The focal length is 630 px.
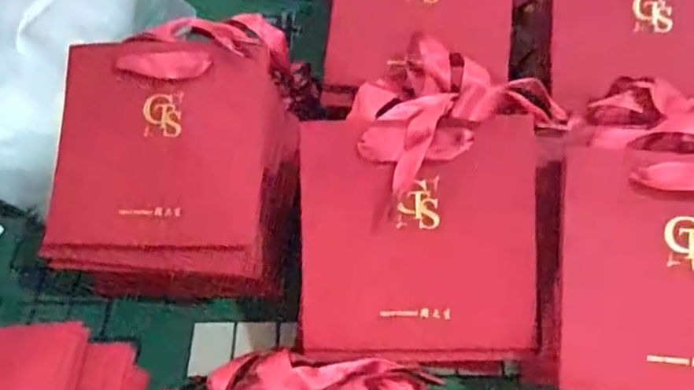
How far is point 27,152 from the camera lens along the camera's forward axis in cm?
48.6

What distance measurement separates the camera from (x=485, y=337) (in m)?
0.374

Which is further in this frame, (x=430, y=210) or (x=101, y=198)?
(x=101, y=198)

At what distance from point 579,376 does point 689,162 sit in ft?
0.452

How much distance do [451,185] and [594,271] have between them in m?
0.095

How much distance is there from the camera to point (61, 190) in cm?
41.7

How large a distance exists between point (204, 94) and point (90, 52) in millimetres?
80

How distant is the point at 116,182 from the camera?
417 mm

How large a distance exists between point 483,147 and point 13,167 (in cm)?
35.3

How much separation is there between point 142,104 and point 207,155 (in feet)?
0.177

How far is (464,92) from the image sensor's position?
360 millimetres

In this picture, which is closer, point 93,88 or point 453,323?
point 453,323

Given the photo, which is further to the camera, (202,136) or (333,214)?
(202,136)

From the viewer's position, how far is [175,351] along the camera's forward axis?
1.464 feet

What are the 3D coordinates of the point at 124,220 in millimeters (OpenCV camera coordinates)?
(-149, 17, 422)

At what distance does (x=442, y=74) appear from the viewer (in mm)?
437

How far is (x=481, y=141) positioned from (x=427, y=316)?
0.110 m

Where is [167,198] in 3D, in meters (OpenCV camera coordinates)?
(-0.121, 0.002, 0.423)

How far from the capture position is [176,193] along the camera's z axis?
1.390 feet

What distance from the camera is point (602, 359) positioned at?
1.150 feet

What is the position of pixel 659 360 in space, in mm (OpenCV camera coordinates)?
(174, 92, 350)
